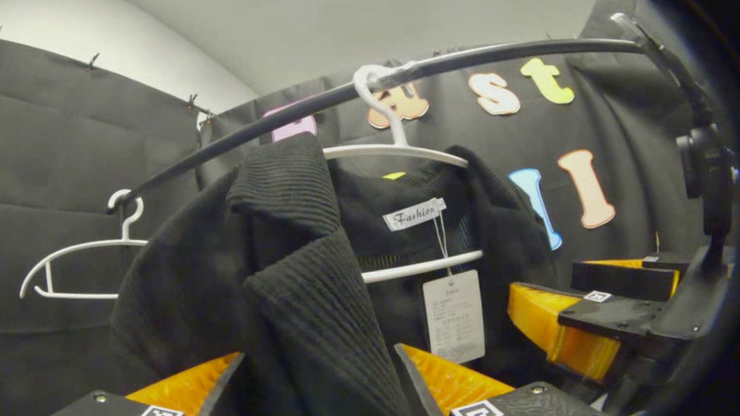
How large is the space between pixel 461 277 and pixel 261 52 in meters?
2.683

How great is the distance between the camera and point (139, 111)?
0.861 m

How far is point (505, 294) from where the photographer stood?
8.53 inches

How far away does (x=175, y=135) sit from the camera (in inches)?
41.61

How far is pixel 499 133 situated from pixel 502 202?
76.7 centimetres

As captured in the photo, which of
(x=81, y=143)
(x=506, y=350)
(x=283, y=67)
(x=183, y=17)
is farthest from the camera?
(x=283, y=67)

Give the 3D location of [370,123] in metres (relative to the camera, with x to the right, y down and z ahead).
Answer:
(0.009, -0.371, 1.057)

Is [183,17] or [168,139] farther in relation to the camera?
[183,17]

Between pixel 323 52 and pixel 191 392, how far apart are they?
2798 millimetres

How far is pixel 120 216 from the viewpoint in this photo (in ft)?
1.129

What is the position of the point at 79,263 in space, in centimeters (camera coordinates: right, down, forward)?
(-81.9, 18.6, 47.2)

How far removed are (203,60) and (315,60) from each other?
3.461 feet

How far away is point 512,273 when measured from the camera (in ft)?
0.716

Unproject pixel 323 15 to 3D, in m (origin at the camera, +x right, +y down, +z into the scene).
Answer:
(-0.280, -1.814, 1.816)

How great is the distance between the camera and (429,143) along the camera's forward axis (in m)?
0.957

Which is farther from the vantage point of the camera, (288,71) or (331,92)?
(288,71)

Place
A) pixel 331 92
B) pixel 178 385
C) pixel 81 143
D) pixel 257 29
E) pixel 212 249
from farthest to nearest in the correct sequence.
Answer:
pixel 257 29 > pixel 81 143 > pixel 331 92 > pixel 212 249 > pixel 178 385

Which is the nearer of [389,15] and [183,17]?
[183,17]

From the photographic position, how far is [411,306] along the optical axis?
0.219 m

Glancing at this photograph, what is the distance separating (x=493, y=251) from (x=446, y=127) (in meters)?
0.821

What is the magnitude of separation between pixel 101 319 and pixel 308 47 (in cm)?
265.6

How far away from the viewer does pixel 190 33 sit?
1.562 meters

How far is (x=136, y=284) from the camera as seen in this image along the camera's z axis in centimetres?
10.9
